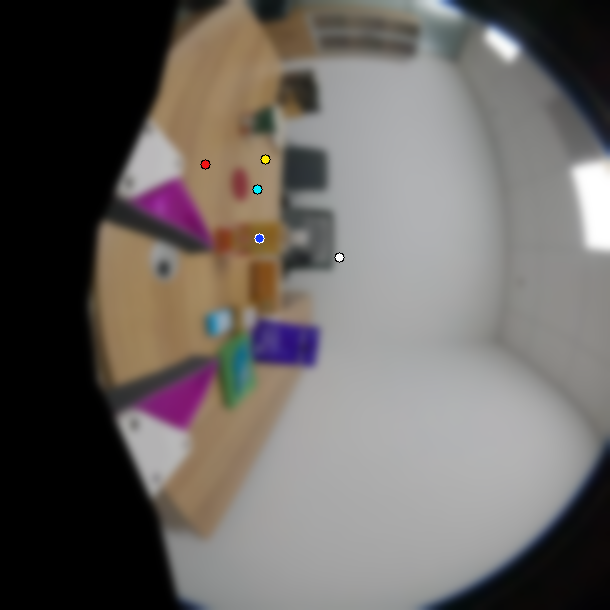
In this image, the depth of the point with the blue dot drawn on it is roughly 43.9 centimetres.
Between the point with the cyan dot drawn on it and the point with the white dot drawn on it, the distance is 138.4 centimetres.
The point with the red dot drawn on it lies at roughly 37.4 centimetres from the camera.
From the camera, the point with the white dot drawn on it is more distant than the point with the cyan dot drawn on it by 131.6 centimetres.
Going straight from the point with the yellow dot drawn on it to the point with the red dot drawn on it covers 37.2 centimetres.
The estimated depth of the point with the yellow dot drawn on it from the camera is 67.4 centimetres.
